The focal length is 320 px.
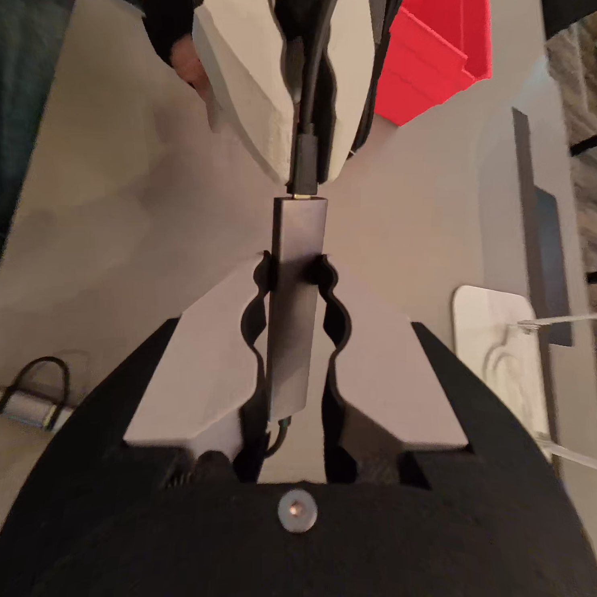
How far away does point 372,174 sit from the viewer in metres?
0.348

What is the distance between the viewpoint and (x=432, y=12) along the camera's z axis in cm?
36.7

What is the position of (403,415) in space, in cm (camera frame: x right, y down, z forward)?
(2.2, 2.5, 6.9)

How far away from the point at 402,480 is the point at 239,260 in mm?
219

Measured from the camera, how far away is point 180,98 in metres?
0.257

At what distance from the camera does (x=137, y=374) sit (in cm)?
7.7

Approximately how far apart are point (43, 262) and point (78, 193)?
51mm

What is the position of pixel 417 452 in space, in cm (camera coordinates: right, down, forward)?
(2.3, 2.9, 6.3)

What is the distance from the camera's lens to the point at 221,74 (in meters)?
0.099

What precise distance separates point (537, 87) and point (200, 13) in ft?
2.453

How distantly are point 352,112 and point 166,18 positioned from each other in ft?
0.254

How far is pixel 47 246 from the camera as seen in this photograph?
0.201m

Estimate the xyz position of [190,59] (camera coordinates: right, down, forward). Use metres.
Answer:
(-0.041, -0.092, 0.121)

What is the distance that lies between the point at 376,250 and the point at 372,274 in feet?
0.089

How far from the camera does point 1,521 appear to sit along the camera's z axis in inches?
6.89

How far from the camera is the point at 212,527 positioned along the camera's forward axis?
4.9 centimetres

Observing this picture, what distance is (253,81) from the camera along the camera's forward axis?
0.320 ft

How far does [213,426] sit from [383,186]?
34.4 centimetres
